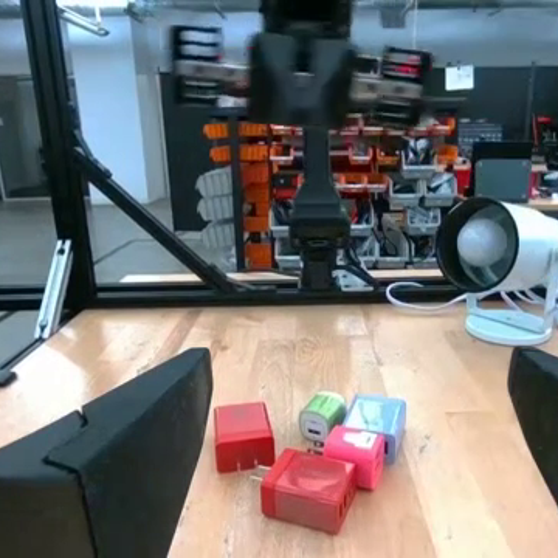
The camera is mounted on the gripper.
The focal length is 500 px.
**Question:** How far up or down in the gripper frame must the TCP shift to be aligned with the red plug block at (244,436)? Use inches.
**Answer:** down: 7.5 in

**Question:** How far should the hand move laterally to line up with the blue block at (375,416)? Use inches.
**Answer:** right: 1.6 in

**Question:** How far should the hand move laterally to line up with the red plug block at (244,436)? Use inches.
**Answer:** left: 2.4 in

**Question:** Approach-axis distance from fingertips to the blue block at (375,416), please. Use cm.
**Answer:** 24.3 cm

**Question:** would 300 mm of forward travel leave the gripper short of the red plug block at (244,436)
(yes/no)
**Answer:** no

